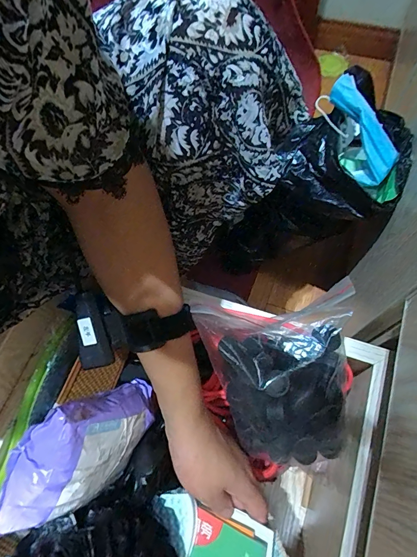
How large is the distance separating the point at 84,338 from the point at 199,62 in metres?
0.234

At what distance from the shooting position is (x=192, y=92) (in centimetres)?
24.2

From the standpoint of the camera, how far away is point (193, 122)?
0.836ft

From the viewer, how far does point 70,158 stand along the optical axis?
0.200 metres

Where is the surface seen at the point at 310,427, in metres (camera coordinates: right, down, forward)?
(0.092, 0.134, 0.307)

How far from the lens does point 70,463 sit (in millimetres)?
293

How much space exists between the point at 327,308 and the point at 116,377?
242mm

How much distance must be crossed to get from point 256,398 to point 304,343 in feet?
0.224

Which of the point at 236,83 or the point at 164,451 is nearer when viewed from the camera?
the point at 236,83

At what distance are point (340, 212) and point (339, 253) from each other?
0.099 meters

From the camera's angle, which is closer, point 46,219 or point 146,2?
point 146,2

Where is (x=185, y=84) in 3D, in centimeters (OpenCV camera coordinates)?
(-1.6, -13.6, 23.9)

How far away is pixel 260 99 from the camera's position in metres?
0.245

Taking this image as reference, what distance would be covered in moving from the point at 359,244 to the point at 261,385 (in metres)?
0.279

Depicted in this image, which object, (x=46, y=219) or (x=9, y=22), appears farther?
(x=46, y=219)

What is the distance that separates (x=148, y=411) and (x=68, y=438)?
9.1cm

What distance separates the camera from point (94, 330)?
0.298 m

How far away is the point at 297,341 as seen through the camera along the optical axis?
0.303m

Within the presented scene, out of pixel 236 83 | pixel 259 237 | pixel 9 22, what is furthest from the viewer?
pixel 259 237

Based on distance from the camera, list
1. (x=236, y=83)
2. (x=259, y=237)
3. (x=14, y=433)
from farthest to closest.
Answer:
(x=259, y=237)
(x=14, y=433)
(x=236, y=83)

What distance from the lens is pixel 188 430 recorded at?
0.300 m

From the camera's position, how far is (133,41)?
240 millimetres

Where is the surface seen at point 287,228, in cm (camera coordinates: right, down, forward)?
(12.1, -7.7, 52.3)
